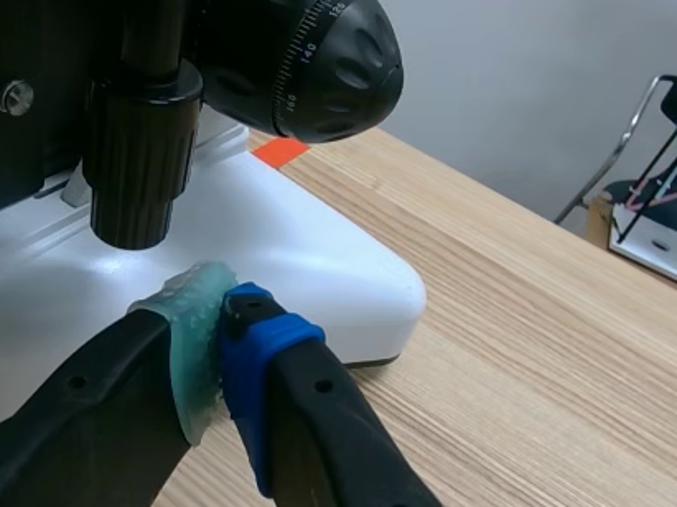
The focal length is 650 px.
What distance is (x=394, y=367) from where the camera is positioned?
286mm

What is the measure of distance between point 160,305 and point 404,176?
1.026 feet

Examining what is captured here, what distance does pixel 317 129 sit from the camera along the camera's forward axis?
18.9 cm

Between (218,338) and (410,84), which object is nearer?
(218,338)

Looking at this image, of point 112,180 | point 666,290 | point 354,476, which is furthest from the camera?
point 666,290

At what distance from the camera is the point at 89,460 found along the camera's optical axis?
8.1cm

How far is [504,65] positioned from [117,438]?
1235mm

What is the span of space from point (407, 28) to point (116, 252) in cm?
113.0

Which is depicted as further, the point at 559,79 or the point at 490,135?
the point at 490,135

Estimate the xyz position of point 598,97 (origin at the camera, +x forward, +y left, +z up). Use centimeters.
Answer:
(120.9, -46.1, 27.6)

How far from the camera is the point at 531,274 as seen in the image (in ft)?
1.22

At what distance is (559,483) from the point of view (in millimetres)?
265

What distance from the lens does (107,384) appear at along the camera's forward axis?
86 mm

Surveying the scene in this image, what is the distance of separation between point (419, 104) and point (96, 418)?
4.170ft

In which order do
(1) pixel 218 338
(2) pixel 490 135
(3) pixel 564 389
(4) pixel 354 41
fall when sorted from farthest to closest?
(2) pixel 490 135, (3) pixel 564 389, (4) pixel 354 41, (1) pixel 218 338

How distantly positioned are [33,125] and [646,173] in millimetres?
1088

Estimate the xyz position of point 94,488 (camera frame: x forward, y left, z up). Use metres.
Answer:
(0.083, 0.033, -0.032)

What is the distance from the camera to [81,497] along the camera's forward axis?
0.262ft

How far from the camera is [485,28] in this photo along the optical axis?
119.6 centimetres

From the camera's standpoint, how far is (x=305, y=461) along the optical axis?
0.08 meters

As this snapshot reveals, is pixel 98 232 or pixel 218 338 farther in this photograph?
pixel 98 232

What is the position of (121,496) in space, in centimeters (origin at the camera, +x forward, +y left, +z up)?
(9.1, 3.2, -3.6)

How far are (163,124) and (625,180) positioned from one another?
1.20 m
